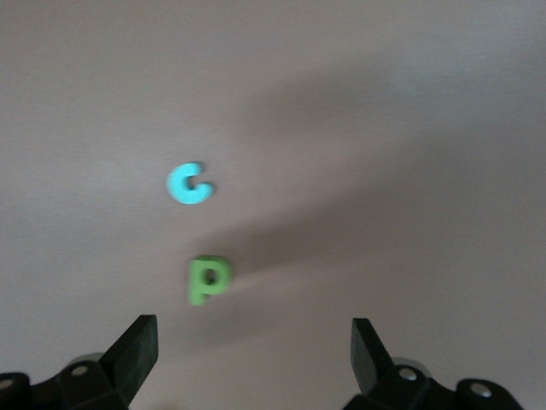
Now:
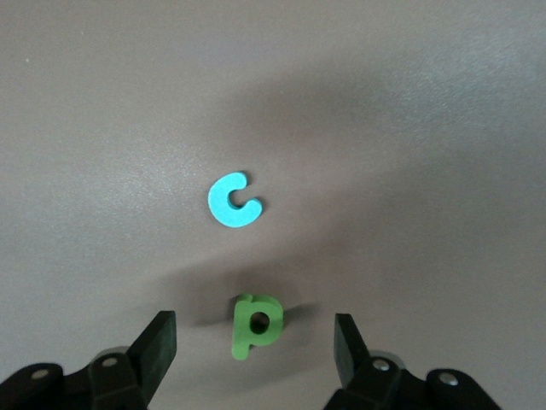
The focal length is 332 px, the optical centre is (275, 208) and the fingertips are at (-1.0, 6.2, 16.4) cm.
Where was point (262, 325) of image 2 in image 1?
[212, 278]
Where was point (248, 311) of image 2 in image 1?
[200, 268]
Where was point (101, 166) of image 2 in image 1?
[86, 159]
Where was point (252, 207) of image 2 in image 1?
[203, 189]
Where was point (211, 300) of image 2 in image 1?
[169, 260]
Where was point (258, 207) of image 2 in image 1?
[209, 189]
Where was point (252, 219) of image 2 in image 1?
[204, 198]
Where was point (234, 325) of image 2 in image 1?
[189, 278]
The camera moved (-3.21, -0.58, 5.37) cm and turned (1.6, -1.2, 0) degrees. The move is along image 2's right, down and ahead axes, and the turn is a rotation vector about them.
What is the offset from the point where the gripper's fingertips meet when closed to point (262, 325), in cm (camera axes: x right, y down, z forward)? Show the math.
Same point in image 1: (212, 278)
Lens distortion: small
Corrected for the turn = (212, 278) rotated by (-1.6, 1.2, 0) degrees = (219, 287)
Shift in x = 219 − 262 = -43 px
Pixels from centre = 219 − 275 = -56 px
Depth = (focal length × move right − pixels from centre × move ahead) ÷ shift = (332 × (-3.21) − (-56) × 5.37) ÷ (-43) = (-1065.72 − (-300.72)) ÷ (-43) = -765 ÷ (-43) = 17.8 cm
Right of the camera = (x − centre x) × depth ÷ focal length = (262 − 275) × 17.8 ÷ 332 = -0.7 cm
Down from the camera = (y − centre y) × depth ÷ focal length = (325 − 208) × 17.8 ÷ 332 = 6.3 cm
Offset = (right, down, depth) − fingertips = (-0.7, 6.3, 17.8) − (-1.0, 6.2, 16.4) = (0.3, 0.1, 1.4) cm
Between the fingers? maybe
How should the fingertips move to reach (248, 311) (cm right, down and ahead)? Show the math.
Same point in image 1: (200, 268)
Lens distortion: small
Corrected for the turn = (200, 268) rotated by (-1.6, 1.2, 0) degrees = (207, 277)
Shift in x = 207 − 248 = -41 px
Pixels from centre = 207 − 275 = -68 px
Depth = (focal length × move right − pixels from centre × move ahead) ÷ shift = (332 × (-3.21) − (-68) × 5.37) ÷ (-41) = (-1065.72 − (-365.16)) ÷ (-41) = -700.56 ÷ (-41) = 17.1 cm
Right of the camera = (x − centre x) × depth ÷ focal length = (248 − 275) × 17.1 ÷ 332 = -1.4 cm
Down from the camera = (y − centre y) × depth ÷ focal length = (311 − 208) × 17.1 ÷ 332 = 5.3 cm
Offset = (right, down, depth) − fingertips = (-1.4, 5.3, 17.1) − (-1.0, 6.2, 16.4) = (-0.4, -0.9, 0.7) cm
Between the fingers? maybe
